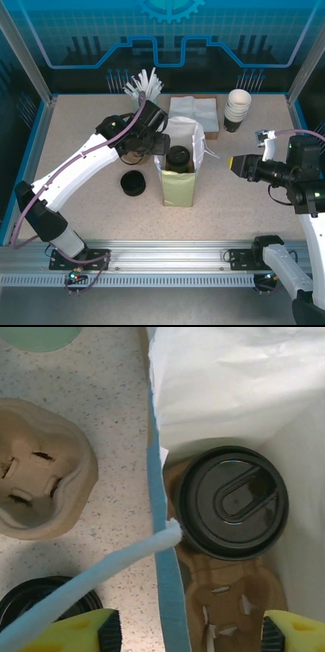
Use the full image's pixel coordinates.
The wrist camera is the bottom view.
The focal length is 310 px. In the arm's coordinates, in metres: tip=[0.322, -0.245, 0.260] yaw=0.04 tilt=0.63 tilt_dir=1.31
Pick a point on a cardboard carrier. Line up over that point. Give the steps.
Cardboard carrier: at (227, 601)
Going straight down, the gripper lands at: (143, 571)
Offset right in the image ≈ 0.086 m
Offset up in the image ≈ -0.031 m
Image right, in the arm's axes = (cos(yaw), sin(yaw)) = (cos(0.04), sin(0.04)) = (0.999, 0.040)
Image up, in the arm's axes = (-sin(yaw), cos(yaw)) = (-0.040, 0.999)
Move = offset right × image right + offset up × image up = 0.086 × (0.999, 0.040) + (-0.031) × (-0.040, 0.999) = (0.087, -0.028) m
Goal = tip + move = (0.322, -0.245) + (0.087, -0.028) = (0.409, -0.273) m
Length of the move = √(0.087² + (-0.028)²) = 0.091 m
Lined up to begin with (within 0.02 m)? 0.091 ≥ 0.02, so no
